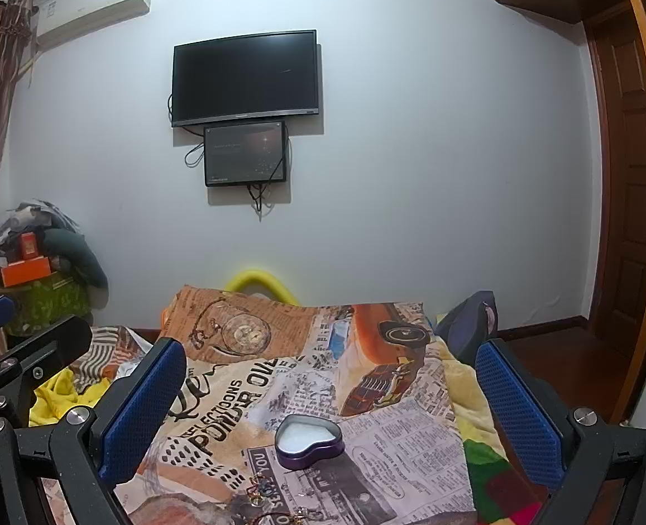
- Estimate the distance from the camera to point 439,153. Measure in meters.
- 1.60m
- What's the camera depth reading for point 188,86? Measure in meters.
- 1.43m
- Checking: how far is point 425,120 from my camera right now? Measure in meters.
- 1.56m
- Say the depth of point 157,209. Measure in meters.
- 1.63m
- Given 2.2m, is point 252,92 nearer the camera than that?
- yep
- distance point 439,153 and point 255,115
Measure in meters.
- 0.92m
- Is it the case that point 551,302 is closer to the camera than point 255,115?
- nope
- Can you measure point 551,302 to point 157,209? Measure in meters.
- 2.36m
